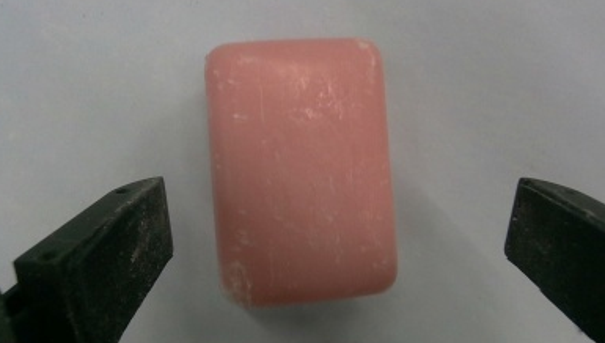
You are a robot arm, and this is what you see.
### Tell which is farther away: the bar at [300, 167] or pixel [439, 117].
pixel [439, 117]

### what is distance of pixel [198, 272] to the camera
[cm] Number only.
12.0

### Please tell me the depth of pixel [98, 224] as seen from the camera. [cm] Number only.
6.6

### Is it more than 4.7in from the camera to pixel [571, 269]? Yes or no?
no

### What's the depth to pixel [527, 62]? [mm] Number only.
128

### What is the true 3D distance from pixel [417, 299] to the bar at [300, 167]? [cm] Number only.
7.1

